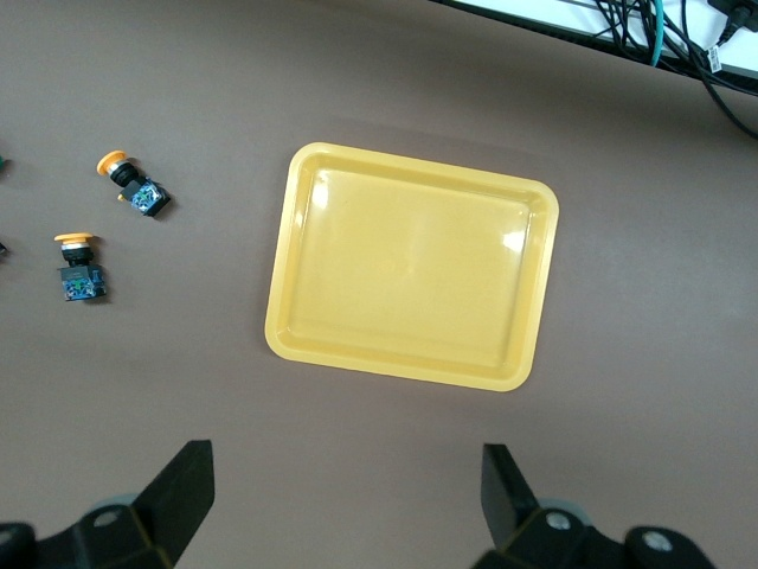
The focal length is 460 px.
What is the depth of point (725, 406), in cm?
61.3
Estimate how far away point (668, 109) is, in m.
0.591
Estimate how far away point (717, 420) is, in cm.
61.4
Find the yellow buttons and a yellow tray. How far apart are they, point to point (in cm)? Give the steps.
Yellow buttons: at (77, 270), depth ~ 54.3 cm
Yellow tray: at (409, 267), depth ~ 58.6 cm
Offset in the image plane ~ 39.9 cm
Depth offset = 58.6 - 54.3 = 4.3 cm
Total distance = sqrt(offset in the image plane**2 + depth offset**2) = sqrt(39.9**2 + 4.3**2) = 40.1 cm
